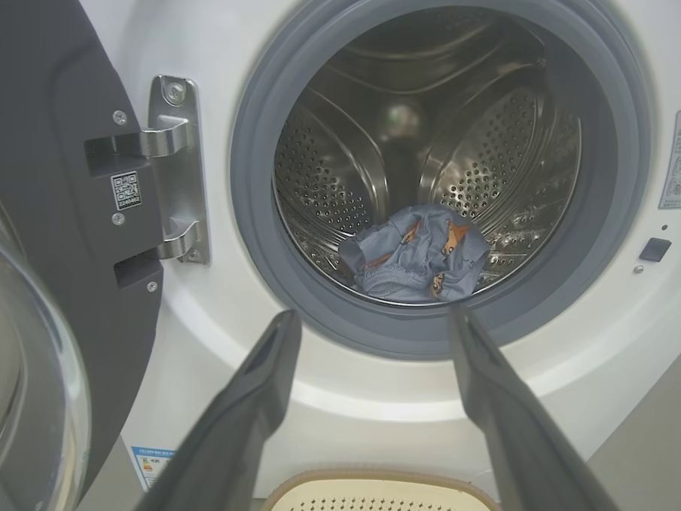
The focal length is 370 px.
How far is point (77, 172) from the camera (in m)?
0.17
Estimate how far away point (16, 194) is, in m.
0.15
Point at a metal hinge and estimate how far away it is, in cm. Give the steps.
Pixel: (165, 142)
Edge pixels: (151, 89), (165, 258)
Size in pixels = sqrt((165 - 151)**2 + (258 - 89)**2) = 170 px
Actual size ~ 10.8 cm
Depth = focal length * actual size / size in pixels = 370 * 10.8 / 170 = 23.5 cm
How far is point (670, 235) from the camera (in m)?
0.31
